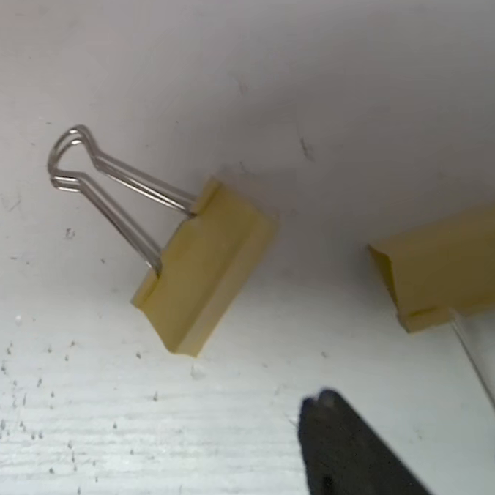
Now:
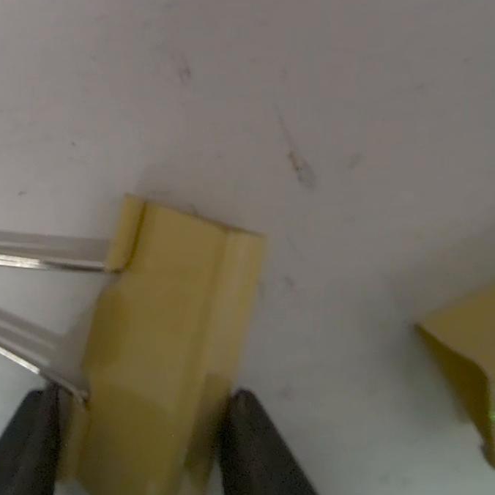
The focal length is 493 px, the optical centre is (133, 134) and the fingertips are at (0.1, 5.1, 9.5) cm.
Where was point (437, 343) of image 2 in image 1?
[375, 252]
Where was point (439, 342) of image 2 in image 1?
[376, 251]
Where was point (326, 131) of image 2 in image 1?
[325, 130]
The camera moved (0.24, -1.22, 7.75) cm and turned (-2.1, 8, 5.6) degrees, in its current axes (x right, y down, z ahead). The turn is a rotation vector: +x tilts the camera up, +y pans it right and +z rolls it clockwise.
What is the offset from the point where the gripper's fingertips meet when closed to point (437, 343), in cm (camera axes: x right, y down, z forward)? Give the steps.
In image 1: (375, 252)
Lens distortion: small
Corrected for the turn = (375, 252) rotated by (2.1, -8, -5.6) degrees = (302, 208)
Shift in x = 302 - 437 = -135 px
Pixels from centre = 302 - 133 = 169 px
Depth = (focal length * move right - pixels from centre * move ahead) / shift = (493 * 0.24 - 169 * 7.75) / (-135) = (118.32 - 1309.75) / (-135) = -1191.43 / (-135) = 8.8 cm
Right of the camera ~ 5.4 cm
Down from the camera ~ 3.5 cm
From the fingertips = (right, down, depth) - fingertips = (5.4, 3.5, 8.8) - (0.1, 5.1, 9.5) = (5.3, -1.6, -0.7) cm
Between the fingers? no
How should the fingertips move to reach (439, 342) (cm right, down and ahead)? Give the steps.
In image 1: (376, 251)
Lens distortion: small
Corrected for the turn = (376, 251) rotated by (2.1, -8, -5.6) degrees = (303, 207)
Shift in x = 303 - 439 = -136 px
Pixels from centre = 303 - 133 = 170 px
Depth = (focal length * move right - pixels from centre * move ahead) / shift = (493 * 0.24 - 170 * 7.75) / (-136) = (118.32 - 1317.5) / (-136) = -1199.18 / (-136) = 8.8 cm
Right of the camera ~ 5.5 cm
Down from the camera ~ 3.5 cm
From the fingertips = (right, down, depth) - fingertips = (5.5, 3.5, 8.8) - (0.1, 5.1, 9.5) = (5.4, -1.6, -0.7) cm
Between the fingers? no
